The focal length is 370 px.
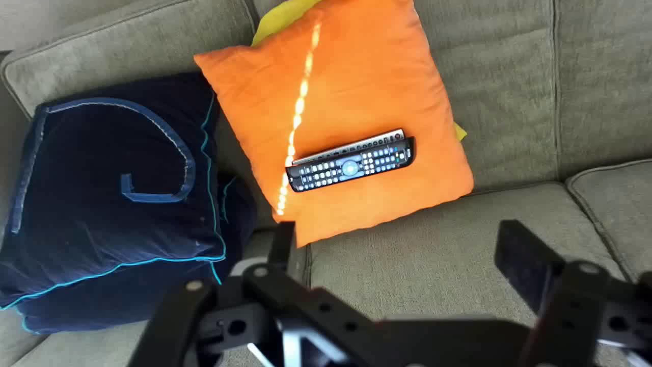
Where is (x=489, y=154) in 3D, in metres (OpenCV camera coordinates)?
(0.349, -0.070, 0.810)

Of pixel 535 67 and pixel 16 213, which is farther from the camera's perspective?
pixel 535 67

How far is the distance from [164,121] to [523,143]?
0.724 meters

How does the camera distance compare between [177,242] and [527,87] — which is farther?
[527,87]

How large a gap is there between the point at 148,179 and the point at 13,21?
3.319 ft

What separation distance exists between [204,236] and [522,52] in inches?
27.29

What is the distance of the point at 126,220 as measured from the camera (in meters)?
0.605

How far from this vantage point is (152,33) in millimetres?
773

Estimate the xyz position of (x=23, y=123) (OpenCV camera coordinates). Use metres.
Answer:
(-0.678, -0.141, 0.832)

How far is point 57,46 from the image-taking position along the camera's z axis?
2.608 feet

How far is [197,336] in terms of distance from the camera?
0.301ft

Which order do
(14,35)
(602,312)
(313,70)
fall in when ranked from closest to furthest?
1. (602,312)
2. (313,70)
3. (14,35)

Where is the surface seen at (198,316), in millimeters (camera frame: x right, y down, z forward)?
(-34, 34, 97)

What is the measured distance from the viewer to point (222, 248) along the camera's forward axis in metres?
0.649

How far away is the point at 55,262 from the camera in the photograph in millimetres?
629

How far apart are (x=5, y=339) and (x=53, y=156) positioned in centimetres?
50.1

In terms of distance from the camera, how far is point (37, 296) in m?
0.708

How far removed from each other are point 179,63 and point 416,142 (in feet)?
1.718

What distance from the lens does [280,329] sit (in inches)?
3.87

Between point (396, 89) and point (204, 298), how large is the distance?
540 millimetres

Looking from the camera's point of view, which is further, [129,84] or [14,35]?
[14,35]

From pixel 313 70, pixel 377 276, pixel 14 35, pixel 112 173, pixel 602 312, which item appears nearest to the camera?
pixel 602 312

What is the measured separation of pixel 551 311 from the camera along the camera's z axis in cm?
9.0
